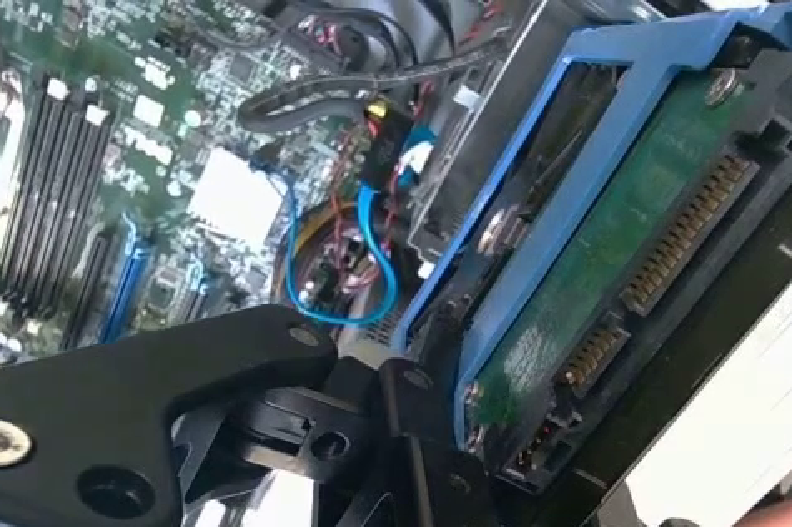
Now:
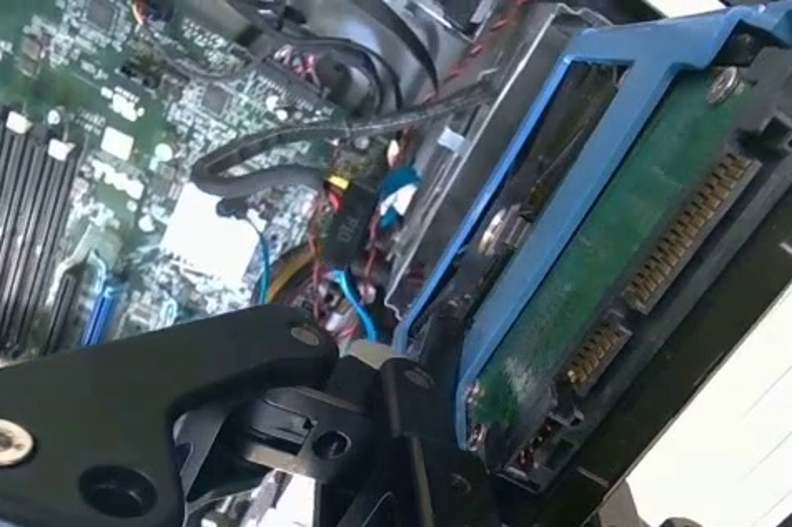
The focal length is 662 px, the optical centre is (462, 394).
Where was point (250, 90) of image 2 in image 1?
[275, 59]
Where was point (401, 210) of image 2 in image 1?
[418, 168]
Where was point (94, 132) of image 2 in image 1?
[127, 100]
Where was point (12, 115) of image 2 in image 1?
[52, 82]
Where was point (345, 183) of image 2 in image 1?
[383, 111]
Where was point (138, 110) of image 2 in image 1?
[169, 79]
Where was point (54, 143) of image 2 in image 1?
[90, 109]
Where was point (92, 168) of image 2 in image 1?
[124, 135]
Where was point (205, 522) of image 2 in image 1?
hidden
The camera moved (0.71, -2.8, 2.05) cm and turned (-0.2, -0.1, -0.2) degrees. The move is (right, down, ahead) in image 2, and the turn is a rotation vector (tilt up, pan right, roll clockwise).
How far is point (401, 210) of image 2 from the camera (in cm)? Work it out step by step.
Match in image 1: (418, 168)
Lens distortion: small
With the camera's turn undone = (418, 168) rotated by (0.2, 0.1, 0.2) degrees = (420, 165)
Parallax in y = 165 - 210 = -45 px
Pixels from centre = 165 - 394 = -229 px
Depth = (focal length * move down - pixels from centre * move ahead) / parallax = (662 * (-2.8) - (-229) * 2.05) / (-45) = (-1853.6 - (-469.45)) / (-45) = -1384.15 / (-45) = 30.8 cm
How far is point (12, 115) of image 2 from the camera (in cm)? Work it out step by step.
Match in image 1: (52, 82)
Lens distortion: small
With the camera's turn undone = (52, 82) rotated by (0.2, 0.1, 0.2) degrees = (54, 78)
Parallax in x = 54 - 12 = 42 px
Pixels from centre = 54 - 462 = -408 px
Depth = (focal length * move right - pixels from centre * move ahead) / parallax = (662 * 0.71 - (-408) * 2.05) / 42 = (470.02 - (-836.4)) / 42 = 1306.42 / 42 = 31.1 cm
